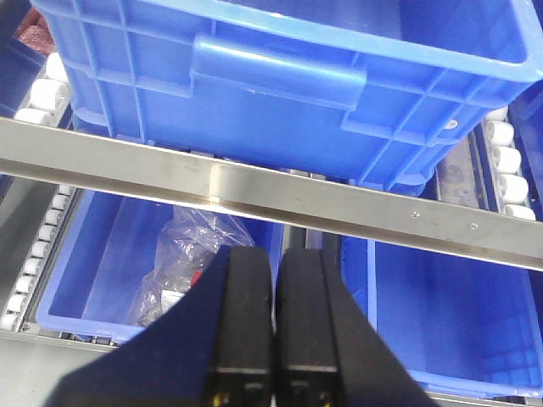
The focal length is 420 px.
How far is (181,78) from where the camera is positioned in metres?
0.285

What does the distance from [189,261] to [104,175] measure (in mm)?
417

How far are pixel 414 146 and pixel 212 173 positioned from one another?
0.544 feet

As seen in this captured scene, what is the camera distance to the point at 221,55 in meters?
0.244

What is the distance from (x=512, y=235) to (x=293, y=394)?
393 millimetres

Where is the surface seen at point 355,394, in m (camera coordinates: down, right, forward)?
(0.033, 0.015, 0.067)

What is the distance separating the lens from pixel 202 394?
0.199ft

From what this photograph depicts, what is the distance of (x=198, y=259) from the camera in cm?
79.1

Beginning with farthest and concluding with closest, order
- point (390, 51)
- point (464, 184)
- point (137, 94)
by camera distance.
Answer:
point (464, 184) > point (137, 94) > point (390, 51)

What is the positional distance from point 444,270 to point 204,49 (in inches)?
32.33

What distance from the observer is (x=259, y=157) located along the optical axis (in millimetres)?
360

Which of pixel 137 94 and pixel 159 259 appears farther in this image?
pixel 159 259

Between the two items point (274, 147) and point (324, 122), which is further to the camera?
point (274, 147)

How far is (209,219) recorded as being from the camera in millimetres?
766

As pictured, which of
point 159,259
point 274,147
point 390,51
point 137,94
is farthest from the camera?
point 159,259

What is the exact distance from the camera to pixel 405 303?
85.8cm

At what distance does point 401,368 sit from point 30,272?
86.6 centimetres

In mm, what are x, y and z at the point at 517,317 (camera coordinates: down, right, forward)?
(233, 449, 744)

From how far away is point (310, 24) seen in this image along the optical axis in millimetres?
236

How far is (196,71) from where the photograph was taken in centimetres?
25.4

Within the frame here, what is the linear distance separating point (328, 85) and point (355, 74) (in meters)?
0.017

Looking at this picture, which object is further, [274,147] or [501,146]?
[501,146]

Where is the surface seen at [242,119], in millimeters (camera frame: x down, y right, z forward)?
(-49, -15, 315)
